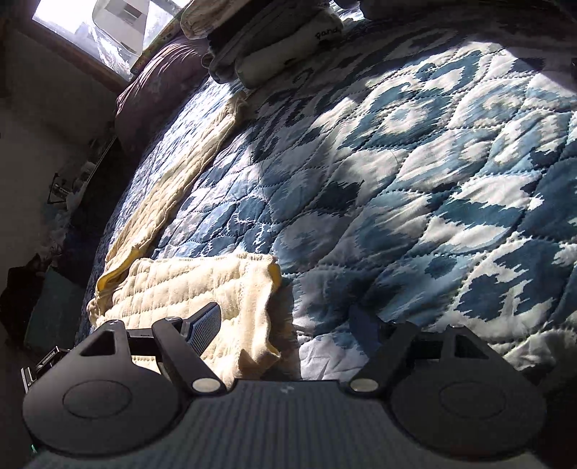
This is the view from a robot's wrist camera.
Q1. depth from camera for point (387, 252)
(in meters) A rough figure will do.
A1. Approximately 0.14m.

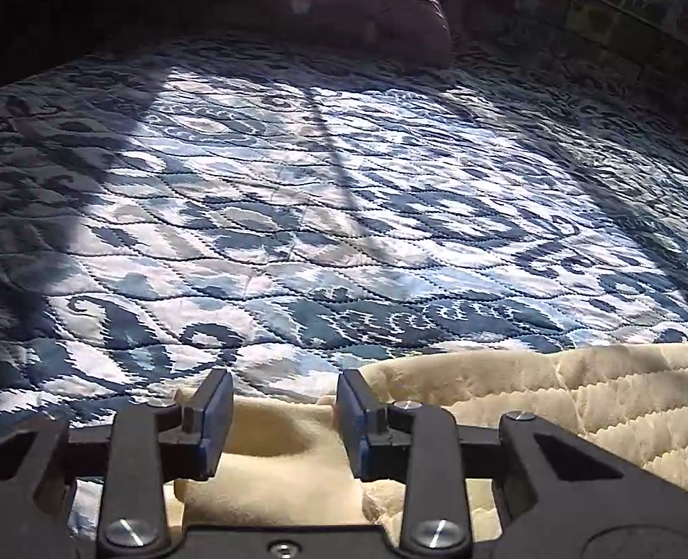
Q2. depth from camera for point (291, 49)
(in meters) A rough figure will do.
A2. Approximately 0.94m.

